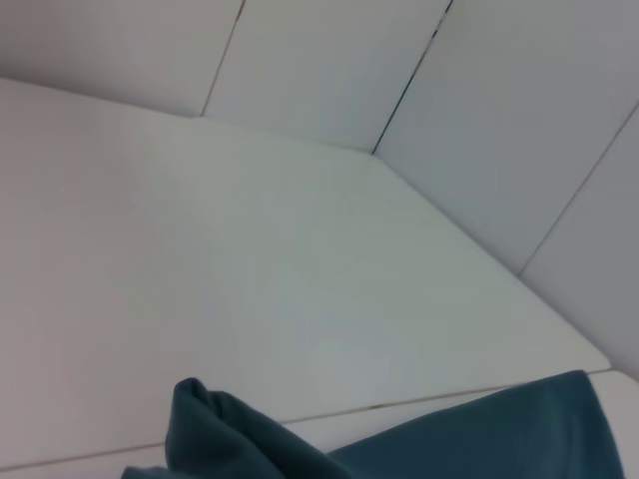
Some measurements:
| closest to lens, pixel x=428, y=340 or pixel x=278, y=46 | Pixel x=428, y=340 |
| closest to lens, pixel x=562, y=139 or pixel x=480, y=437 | Pixel x=480, y=437 |
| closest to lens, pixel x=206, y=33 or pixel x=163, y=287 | Pixel x=163, y=287 |
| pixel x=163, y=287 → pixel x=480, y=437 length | 31.3 centimeters |
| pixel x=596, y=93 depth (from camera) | 89.8 centimeters |
